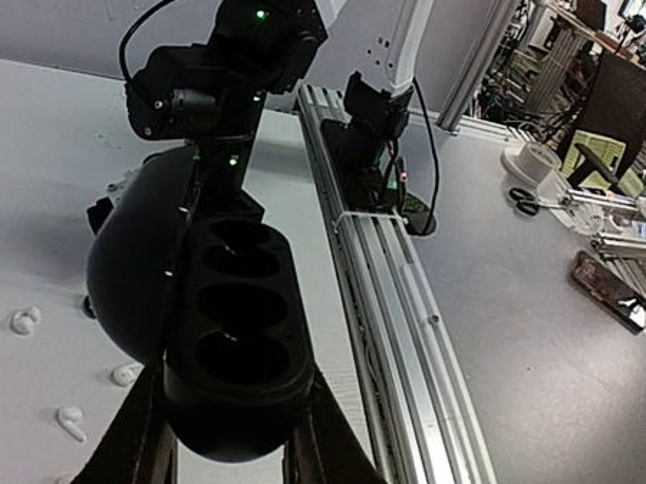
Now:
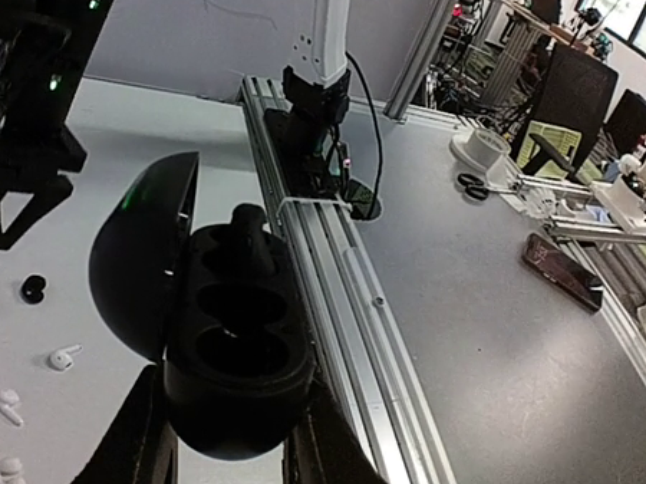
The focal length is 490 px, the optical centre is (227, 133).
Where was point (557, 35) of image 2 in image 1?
[603, 42]
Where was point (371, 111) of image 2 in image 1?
[425, 122]
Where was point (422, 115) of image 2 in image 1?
[474, 126]
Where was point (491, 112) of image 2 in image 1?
[535, 119]
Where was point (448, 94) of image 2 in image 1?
[493, 99]
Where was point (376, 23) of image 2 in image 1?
[433, 34]
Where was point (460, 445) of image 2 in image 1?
[507, 464]
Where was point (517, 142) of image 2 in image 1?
[561, 151]
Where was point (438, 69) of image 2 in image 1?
[483, 73]
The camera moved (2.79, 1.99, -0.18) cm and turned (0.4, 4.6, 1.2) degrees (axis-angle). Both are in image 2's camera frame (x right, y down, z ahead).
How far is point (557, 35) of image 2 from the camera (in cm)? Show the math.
Match in image 1: (603, 42)
Lens distortion: too large to triangulate
Depth by eye ~ 242.5 cm
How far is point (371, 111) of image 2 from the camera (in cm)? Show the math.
Match in image 1: (425, 122)
Lens distortion: too large to triangulate
Depth by eye ~ 92.0 cm
